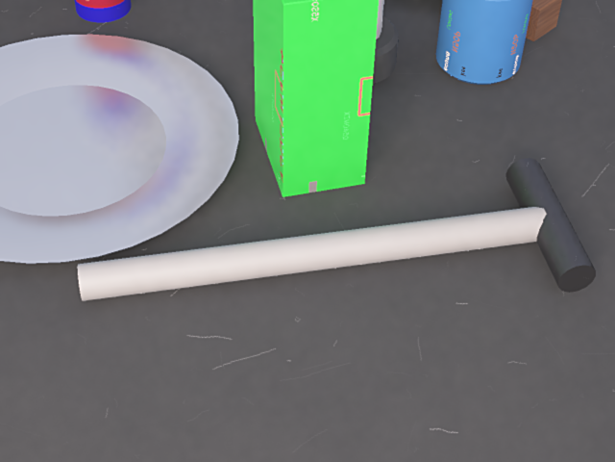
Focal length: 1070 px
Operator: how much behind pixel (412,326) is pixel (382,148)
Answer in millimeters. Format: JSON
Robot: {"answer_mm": 127}
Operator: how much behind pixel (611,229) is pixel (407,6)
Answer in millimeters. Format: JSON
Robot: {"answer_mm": 200}
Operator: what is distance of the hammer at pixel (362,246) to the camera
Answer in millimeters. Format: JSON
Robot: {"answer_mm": 727}
